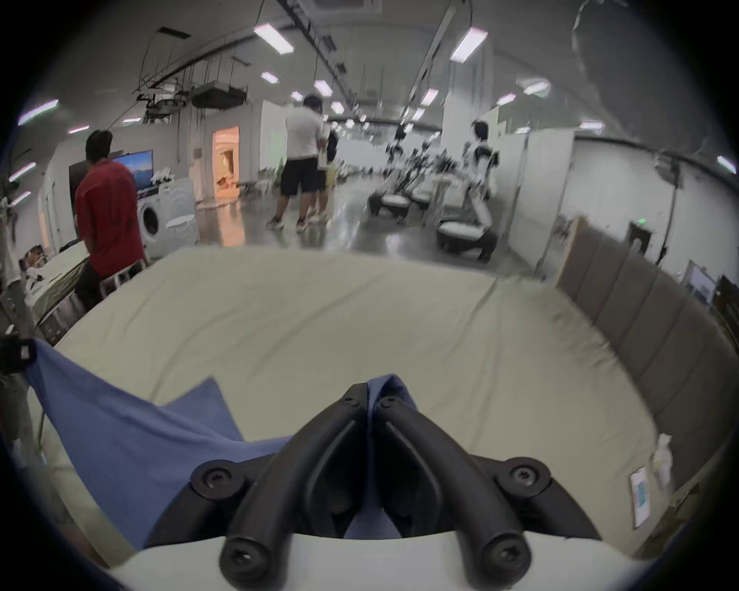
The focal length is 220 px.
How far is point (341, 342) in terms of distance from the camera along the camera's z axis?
0.47m

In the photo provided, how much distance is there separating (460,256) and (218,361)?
245.1 centimetres

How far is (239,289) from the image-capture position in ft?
1.96

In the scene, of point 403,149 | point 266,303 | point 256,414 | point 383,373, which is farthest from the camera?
point 403,149

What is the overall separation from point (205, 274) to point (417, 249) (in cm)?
212.6

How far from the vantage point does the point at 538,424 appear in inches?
11.56

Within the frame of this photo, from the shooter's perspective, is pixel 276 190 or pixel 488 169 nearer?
pixel 488 169

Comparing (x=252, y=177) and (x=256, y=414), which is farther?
(x=252, y=177)

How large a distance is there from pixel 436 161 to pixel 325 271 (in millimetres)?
2115

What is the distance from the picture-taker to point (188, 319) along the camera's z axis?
45.1 centimetres

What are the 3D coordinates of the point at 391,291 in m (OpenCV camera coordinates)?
(0.066, -0.012, 0.662)

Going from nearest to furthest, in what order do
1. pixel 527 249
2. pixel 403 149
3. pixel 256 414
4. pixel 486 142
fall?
pixel 256 414 < pixel 486 142 < pixel 527 249 < pixel 403 149

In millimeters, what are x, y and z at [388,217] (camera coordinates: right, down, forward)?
(340, -1394, 3722)

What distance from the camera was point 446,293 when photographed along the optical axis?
68.4 centimetres

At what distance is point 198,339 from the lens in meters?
0.41

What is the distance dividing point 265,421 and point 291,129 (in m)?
2.69

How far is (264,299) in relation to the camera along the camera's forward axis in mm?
566

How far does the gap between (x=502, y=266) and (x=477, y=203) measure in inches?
31.40

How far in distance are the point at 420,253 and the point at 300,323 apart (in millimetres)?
2013

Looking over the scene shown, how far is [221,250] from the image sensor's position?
0.85m

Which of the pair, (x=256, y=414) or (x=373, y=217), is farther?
(x=373, y=217)

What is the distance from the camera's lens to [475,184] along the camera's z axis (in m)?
1.90

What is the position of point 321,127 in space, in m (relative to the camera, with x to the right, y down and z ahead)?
(-0.559, -1.974, 2.036)
